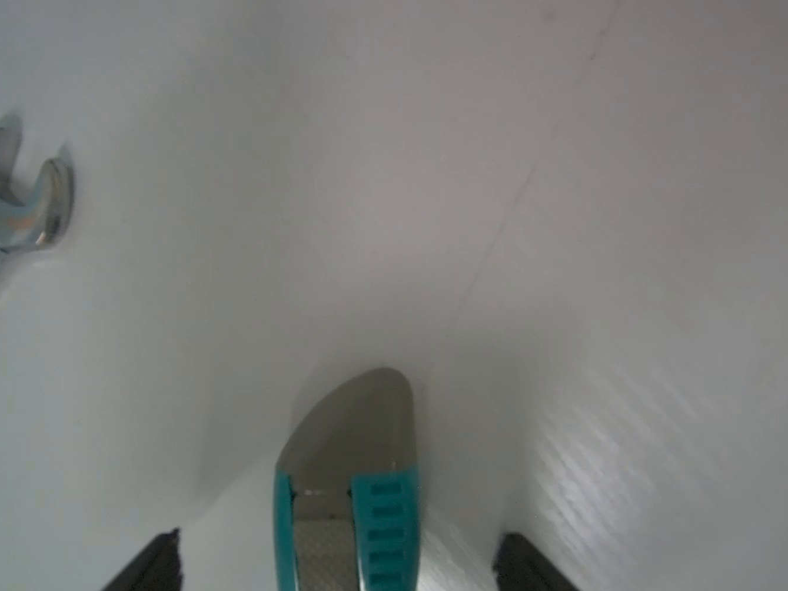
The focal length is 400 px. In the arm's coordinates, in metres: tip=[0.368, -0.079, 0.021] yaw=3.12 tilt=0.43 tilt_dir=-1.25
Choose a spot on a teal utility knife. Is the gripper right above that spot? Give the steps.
Teal utility knife: pixel (386, 531)
Going straight down, the gripper lands at: (339, 554)
Offset right in the picture ≈ 0.011 m
Offset up in the picture ≈ 0.008 m
Picture right, in the arm's axes = (cos(yaw), sin(yaw)) = (cos(3.12), sin(3.12)) = (-1.000, 0.022)
Picture up, in the arm's axes = (-sin(yaw), cos(yaw)) = (-0.022, -1.000)
Move = offset right × picture right + offset up × picture up = 0.011 × (-1.000, 0.022) + 0.008 × (-0.022, -1.000) = (-0.011, -0.008) m
Goal = tip + move = (0.368, -0.079) + (-0.011, -0.008) = (0.357, -0.087) m
Distance to move = √((-0.011)² + (-0.008)²) = 0.014 m
Lined up (within 0.02 m)? 0.014 < 0.02, so yes
